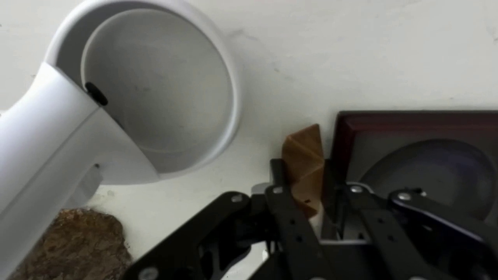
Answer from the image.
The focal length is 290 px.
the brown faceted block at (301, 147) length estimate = 49 mm
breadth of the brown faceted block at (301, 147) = 20 mm
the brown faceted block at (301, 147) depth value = 153 mm
